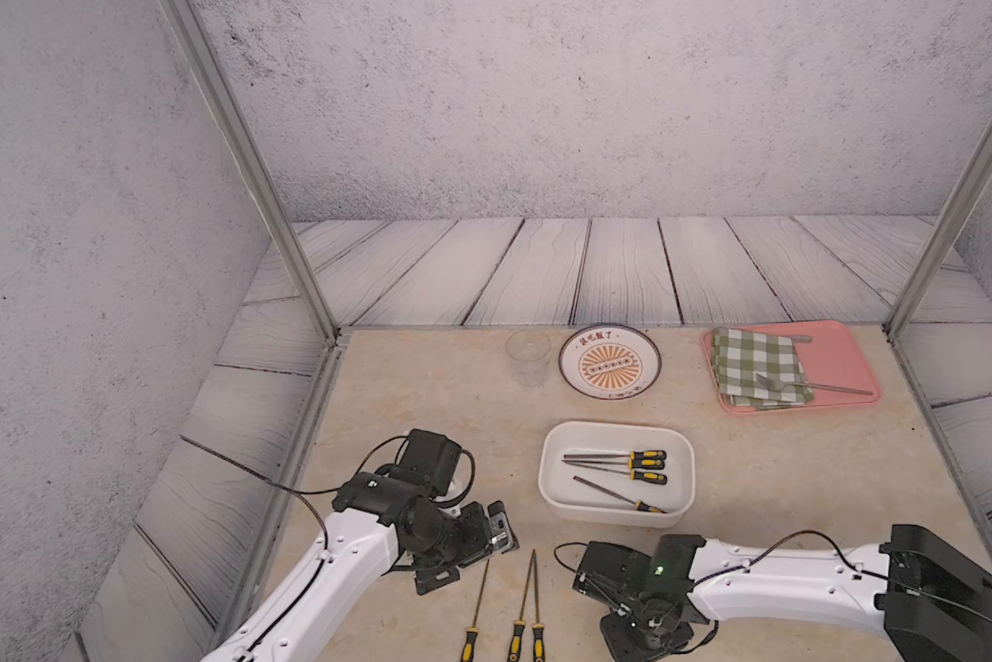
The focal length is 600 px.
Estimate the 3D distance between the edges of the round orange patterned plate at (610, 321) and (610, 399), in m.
0.18
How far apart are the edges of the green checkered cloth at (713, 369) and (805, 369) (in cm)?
17.6
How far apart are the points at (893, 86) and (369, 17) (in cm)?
77.3
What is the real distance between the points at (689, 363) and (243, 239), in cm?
81.6
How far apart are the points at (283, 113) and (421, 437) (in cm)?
61.2
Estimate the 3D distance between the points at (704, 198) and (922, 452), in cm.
58.8
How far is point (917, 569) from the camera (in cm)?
50.3
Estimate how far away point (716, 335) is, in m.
1.19
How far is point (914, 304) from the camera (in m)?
1.20
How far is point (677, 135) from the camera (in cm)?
96.6
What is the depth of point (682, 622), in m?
0.60
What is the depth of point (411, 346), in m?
1.22
